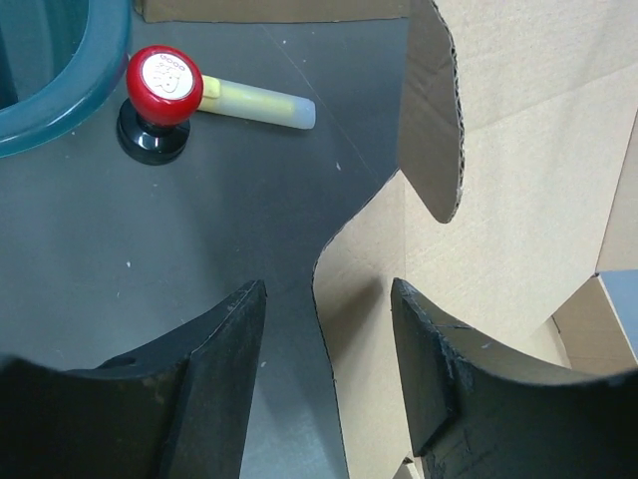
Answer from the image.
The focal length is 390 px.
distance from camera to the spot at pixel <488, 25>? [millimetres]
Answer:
The depth is 141 mm.
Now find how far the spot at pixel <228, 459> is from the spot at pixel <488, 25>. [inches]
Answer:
I'd say 6.5 in.
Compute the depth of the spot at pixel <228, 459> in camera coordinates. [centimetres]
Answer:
Somewhere near 9.8 cm.
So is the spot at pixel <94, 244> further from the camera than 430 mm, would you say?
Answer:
no
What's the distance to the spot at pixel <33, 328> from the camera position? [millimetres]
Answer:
The depth is 206 mm.
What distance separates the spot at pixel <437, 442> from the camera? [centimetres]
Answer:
That's 8.7 cm.
